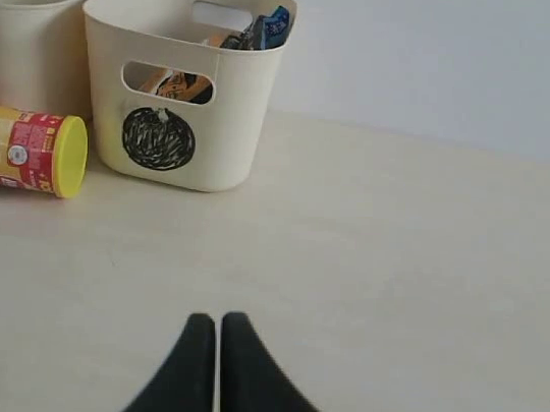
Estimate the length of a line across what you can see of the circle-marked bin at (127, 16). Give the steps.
Actual size ≈ 15.9 cm
Edges: (92, 91), (271, 91)
Size in pixels = 271 - 92 = 179 px
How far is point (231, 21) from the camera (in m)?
0.62
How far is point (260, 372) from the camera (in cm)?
8.8
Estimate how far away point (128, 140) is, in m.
0.46
